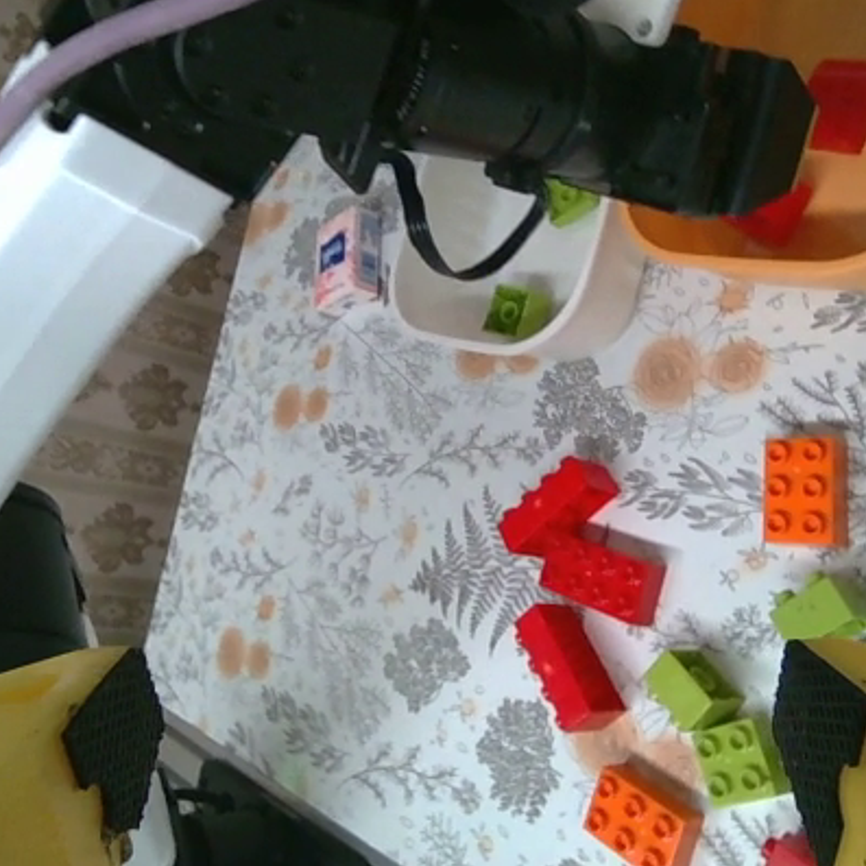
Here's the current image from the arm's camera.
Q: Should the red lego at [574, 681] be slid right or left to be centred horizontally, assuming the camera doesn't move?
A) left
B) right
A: A) left
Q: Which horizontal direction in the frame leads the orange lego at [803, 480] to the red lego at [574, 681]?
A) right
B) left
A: B) left
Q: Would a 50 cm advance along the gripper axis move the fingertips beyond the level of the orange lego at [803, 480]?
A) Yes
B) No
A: A) Yes
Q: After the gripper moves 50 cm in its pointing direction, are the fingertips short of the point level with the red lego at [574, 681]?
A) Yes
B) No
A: B) No
